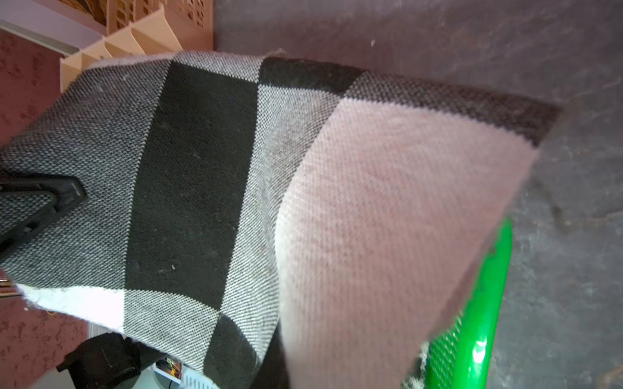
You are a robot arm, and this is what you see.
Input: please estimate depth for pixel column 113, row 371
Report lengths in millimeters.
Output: 326 millimeters
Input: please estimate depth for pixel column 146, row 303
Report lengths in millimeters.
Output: 182 millimeters
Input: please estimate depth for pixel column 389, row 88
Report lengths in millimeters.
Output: 88 millimeters
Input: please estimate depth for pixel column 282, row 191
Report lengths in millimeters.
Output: 105 millimeters
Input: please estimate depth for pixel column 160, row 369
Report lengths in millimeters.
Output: 406 millimeters
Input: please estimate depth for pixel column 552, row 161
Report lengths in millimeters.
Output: 228 millimeters
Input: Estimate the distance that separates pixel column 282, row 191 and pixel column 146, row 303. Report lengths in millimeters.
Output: 169 millimeters
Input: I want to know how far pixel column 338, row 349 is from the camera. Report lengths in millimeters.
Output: 65 millimeters
